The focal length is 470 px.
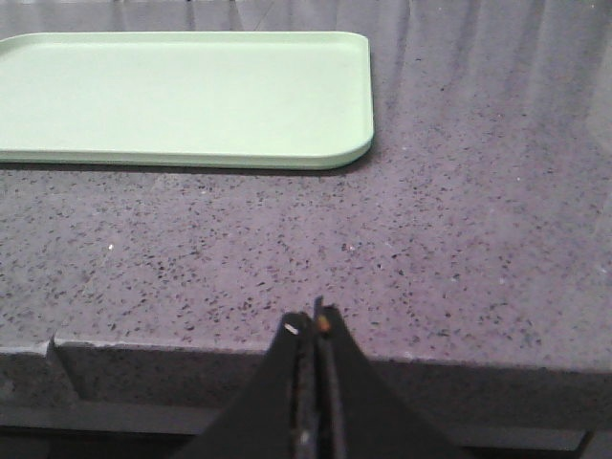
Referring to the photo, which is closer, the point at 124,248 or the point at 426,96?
the point at 124,248

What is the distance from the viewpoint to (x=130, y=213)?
25.0 cm

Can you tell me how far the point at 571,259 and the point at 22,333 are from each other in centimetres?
23.0

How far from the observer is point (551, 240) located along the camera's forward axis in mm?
221

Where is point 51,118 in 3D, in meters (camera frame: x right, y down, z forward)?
(-0.184, -0.073, 0.347)

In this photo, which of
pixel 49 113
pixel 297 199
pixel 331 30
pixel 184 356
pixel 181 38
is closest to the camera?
pixel 184 356

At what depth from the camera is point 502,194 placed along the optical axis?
0.254 metres

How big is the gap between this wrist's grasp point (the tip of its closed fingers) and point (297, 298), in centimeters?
7.9

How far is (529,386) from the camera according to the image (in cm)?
16.9

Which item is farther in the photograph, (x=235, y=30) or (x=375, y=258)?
(x=235, y=30)

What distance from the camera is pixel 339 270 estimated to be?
0.684 feet

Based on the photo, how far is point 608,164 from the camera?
27.6 cm

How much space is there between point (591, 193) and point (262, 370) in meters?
0.235

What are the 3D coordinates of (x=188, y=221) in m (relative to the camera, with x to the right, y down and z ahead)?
(-0.059, 0.002, 0.242)

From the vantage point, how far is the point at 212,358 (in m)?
0.177

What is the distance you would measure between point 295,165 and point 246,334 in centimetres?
12.1

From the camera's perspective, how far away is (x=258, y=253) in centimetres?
22.0

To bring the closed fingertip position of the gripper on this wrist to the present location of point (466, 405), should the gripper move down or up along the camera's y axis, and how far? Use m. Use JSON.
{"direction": "down", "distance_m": 0.038}

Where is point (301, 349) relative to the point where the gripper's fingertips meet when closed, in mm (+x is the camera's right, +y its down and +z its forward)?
(-3, -6, -24)

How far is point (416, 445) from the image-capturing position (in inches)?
2.46

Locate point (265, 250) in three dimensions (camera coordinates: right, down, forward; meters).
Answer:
(-0.018, 0.015, 0.222)

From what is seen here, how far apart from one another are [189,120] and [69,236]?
0.440ft

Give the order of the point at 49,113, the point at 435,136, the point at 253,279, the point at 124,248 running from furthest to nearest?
the point at 49,113 > the point at 435,136 > the point at 124,248 > the point at 253,279

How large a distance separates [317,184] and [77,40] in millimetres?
378

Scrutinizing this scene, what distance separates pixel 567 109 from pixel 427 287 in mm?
225

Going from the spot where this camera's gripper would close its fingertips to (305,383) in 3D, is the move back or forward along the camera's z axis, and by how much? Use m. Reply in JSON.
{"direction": "back", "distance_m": 0.032}

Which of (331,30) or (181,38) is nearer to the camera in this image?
(181,38)
